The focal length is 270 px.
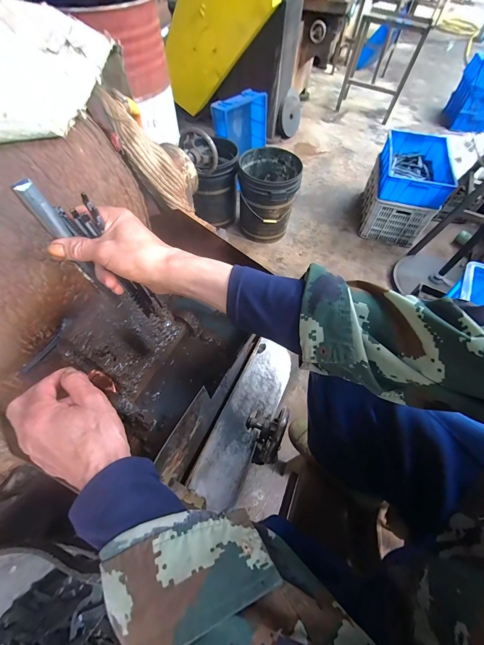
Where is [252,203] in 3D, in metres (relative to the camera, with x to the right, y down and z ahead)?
(0.060, -0.701, 1.605)

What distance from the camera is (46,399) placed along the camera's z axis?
0.255 meters

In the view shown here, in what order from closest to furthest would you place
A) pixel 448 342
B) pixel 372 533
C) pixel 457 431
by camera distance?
pixel 448 342, pixel 457 431, pixel 372 533

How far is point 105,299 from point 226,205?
1.540 m

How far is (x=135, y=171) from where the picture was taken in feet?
1.579

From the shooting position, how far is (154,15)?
4.123 ft

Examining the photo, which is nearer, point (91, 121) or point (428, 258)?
point (91, 121)

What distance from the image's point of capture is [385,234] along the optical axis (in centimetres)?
181.7

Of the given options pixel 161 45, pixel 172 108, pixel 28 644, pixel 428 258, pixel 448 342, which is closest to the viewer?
pixel 448 342

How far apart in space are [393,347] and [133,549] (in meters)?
0.266

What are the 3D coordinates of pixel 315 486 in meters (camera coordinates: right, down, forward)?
(0.182, 0.404, 0.672)

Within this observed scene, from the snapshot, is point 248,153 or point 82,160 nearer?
point 82,160

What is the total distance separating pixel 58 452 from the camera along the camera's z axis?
23.5 centimetres

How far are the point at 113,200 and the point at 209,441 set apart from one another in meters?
0.426

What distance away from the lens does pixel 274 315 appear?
28.7 cm

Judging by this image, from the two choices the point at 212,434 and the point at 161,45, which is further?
the point at 161,45

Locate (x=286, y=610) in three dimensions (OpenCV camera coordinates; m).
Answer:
(0.032, 0.205, 0.194)

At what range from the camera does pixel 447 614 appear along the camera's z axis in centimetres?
19.8

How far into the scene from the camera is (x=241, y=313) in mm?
294

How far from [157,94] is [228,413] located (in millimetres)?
1749

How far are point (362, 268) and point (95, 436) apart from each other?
71.11 inches

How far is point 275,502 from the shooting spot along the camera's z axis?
1.050m

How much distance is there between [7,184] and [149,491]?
0.379 metres
